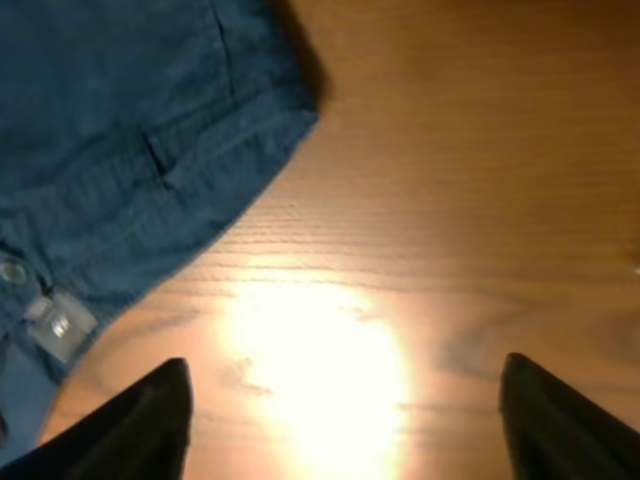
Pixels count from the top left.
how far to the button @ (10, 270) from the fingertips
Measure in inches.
approximately 10.8 in
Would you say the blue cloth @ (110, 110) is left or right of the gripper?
left
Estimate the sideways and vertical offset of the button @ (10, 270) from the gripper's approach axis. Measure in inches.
8.1 in left, 2.7 in down
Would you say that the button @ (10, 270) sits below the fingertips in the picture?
no
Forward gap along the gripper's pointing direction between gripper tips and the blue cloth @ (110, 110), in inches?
approximately 7.1 in
